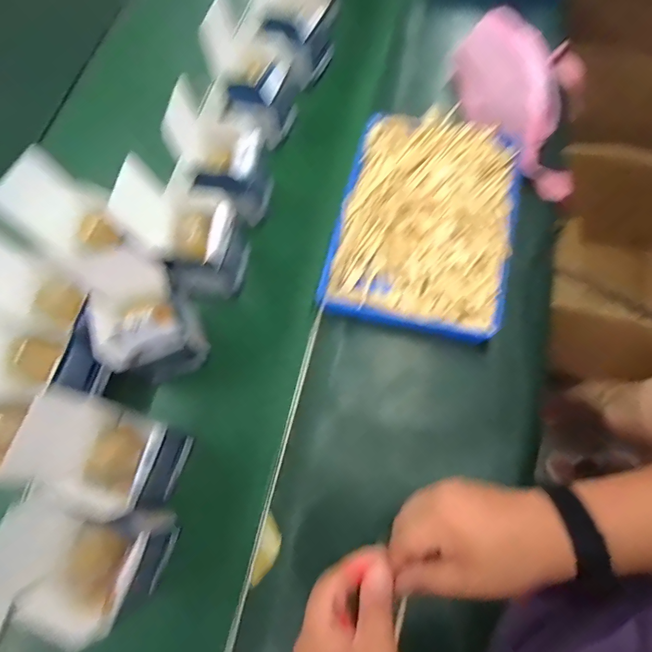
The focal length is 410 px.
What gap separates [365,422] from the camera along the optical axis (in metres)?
0.607

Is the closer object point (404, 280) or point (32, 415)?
point (32, 415)

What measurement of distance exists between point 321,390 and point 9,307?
404mm

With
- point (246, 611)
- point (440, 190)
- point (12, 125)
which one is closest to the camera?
point (246, 611)

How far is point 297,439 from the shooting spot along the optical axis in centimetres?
58.1

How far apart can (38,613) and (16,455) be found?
13.7 cm

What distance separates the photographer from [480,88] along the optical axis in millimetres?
632

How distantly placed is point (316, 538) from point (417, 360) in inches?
11.08

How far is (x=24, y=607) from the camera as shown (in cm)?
34.8

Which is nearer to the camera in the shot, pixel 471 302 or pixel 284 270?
pixel 471 302

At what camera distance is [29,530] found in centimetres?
36.5

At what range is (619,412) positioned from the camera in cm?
70.0

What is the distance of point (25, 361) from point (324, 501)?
0.430m

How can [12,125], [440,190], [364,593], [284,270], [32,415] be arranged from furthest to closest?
[12,125], [284,270], [440,190], [32,415], [364,593]

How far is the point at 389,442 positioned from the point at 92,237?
1.636 ft

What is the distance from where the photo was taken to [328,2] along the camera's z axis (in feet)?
2.166

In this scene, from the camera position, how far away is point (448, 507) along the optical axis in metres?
0.306

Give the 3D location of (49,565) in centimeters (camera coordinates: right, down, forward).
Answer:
(-25.2, 21.9, 37.2)

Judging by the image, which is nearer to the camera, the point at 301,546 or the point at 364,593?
the point at 364,593

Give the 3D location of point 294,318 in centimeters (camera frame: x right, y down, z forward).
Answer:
(-5.1, -1.1, 66.5)

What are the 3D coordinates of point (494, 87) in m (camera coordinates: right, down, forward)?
(0.255, -0.359, 0.613)

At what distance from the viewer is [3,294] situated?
1.558ft

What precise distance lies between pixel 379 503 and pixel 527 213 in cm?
46.4
